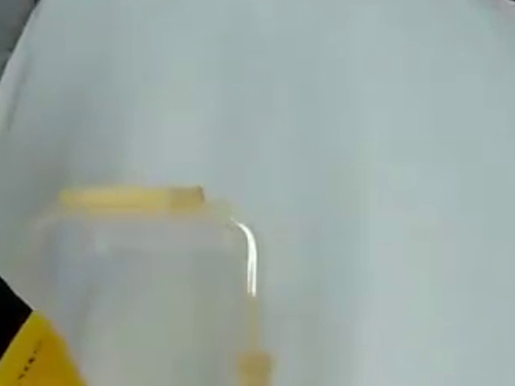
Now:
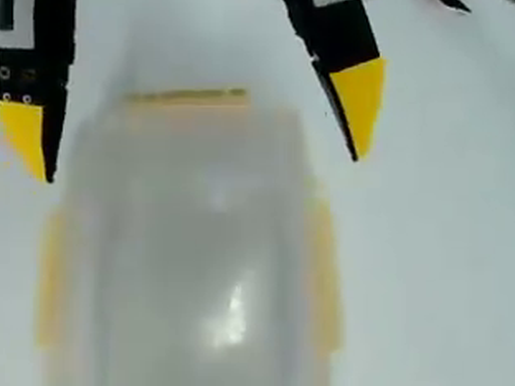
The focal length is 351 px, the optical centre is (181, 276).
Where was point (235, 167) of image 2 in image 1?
[210, 230]
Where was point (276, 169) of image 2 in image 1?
[256, 234]
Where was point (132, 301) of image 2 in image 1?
[100, 367]
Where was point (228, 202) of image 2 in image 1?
[198, 273]
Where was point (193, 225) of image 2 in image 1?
[160, 297]
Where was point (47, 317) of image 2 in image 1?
hidden
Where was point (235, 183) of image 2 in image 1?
[208, 251]
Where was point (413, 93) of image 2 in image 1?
[448, 123]
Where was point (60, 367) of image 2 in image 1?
out of view
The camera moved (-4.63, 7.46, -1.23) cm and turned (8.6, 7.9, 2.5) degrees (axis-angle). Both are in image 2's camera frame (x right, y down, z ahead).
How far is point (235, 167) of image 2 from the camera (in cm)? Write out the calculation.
Match in image 1: (210, 230)
Lens distortion: small
Without the rotation = (210, 230) rotated by (-8.6, -7.9, -2.5) degrees = (161, 283)
Disparity in y = 283 − 167 = 116 px
Pixels from centre = 283 − 276 = 7 px
Depth = (focal length × move down − pixels from centre × move ahead) / disparity = (351 × 7.46 − 7 × (-1.23)) / 116 = (2618.46 − (-8.61)) / 116 = 2627.07 / 116 = 22.6 cm
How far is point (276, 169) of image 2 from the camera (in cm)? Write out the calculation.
Match in image 1: (256, 234)
Lens distortion: too large to triangulate
Depth ≈ 21.4 cm
